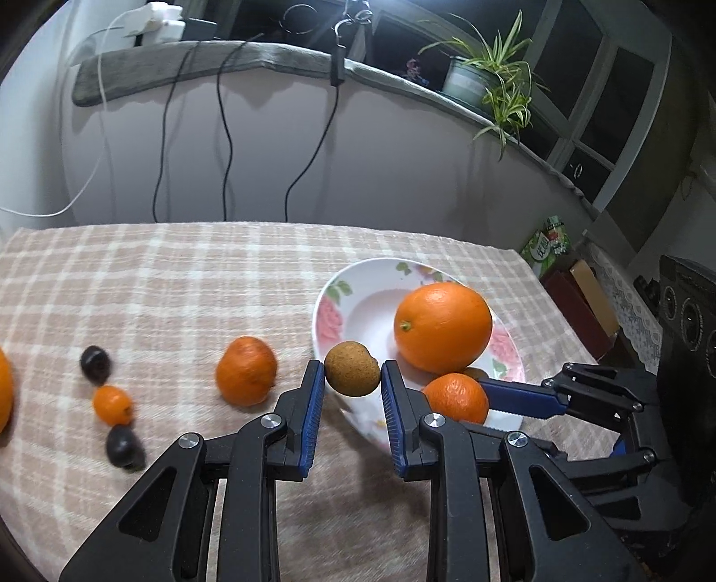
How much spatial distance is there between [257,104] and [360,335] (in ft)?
1.159

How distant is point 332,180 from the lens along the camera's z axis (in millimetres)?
447

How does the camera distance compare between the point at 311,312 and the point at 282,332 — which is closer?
the point at 282,332

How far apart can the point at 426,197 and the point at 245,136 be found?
1.215 ft

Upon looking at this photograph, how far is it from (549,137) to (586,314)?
138.9 centimetres

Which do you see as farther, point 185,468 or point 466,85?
point 466,85

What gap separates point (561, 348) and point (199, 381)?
410 millimetres

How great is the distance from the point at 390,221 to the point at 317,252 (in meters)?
0.331

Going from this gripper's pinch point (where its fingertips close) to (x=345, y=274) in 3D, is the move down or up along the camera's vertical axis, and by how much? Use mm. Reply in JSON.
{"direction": "up", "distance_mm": 52}

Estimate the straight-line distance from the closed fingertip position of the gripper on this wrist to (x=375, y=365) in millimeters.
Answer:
17

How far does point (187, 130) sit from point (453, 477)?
1.522 ft

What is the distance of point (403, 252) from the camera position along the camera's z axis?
0.317m

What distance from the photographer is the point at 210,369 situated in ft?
0.509

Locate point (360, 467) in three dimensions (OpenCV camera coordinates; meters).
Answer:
(0.005, 0.101, 0.142)

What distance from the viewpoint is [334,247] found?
0.918ft

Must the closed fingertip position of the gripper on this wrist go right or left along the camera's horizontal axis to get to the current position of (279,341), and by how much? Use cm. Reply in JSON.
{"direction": "left", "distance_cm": 5.1}

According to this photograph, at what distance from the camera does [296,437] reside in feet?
0.241

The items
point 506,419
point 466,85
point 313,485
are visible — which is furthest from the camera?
point 466,85

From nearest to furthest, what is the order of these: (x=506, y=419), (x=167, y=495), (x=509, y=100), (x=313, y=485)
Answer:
(x=167, y=495), (x=313, y=485), (x=506, y=419), (x=509, y=100)

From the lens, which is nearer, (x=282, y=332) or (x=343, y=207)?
(x=282, y=332)

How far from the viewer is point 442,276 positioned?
248mm

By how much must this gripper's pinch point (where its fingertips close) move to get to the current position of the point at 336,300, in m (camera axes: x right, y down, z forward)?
(-0.011, -0.033, 0.062)

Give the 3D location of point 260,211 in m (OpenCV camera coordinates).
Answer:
(-0.162, -0.151, 0.449)

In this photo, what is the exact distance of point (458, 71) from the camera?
0.398m

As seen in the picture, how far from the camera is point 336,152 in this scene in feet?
1.344

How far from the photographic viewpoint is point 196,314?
177 millimetres

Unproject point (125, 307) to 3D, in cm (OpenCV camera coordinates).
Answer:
(-17.1, 0.8, 15.5)
